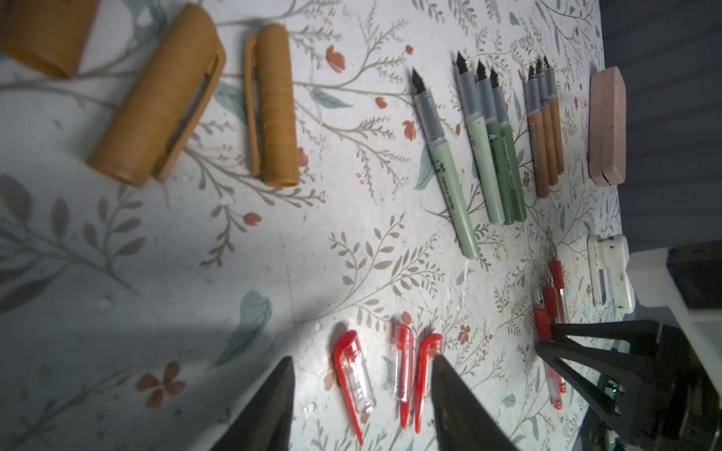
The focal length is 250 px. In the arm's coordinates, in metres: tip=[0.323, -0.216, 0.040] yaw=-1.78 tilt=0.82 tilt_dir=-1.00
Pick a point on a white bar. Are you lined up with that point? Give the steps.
White bar: pixel (608, 273)
Where the gripper would land if it went straight down: (327, 347)
Offset right in the picture ~ 0.432 m
Offset up in the picture ~ 0.004 m
Picture right, in the arm's axes = (cos(yaw), sin(yaw)) = (cos(-1.78), sin(-1.78)) = (-0.208, -0.978)
Picture up, in the arm's axes = (-sin(yaw), cos(yaw)) = (0.978, -0.208)
Move = offset right * picture right + offset up * picture up = 0.432 * (-0.208, -0.978) + 0.004 * (0.978, -0.208) = (-0.086, -0.423) m
Goal = tip + move = (0.323, -0.216) + (-0.086, -0.423) = (0.237, -0.639) m
Distance to move = sqrt((-0.086)**2 + (-0.423)**2) = 0.432 m
Lined up (within 0.02 m)? 0.432 >= 0.02, so no
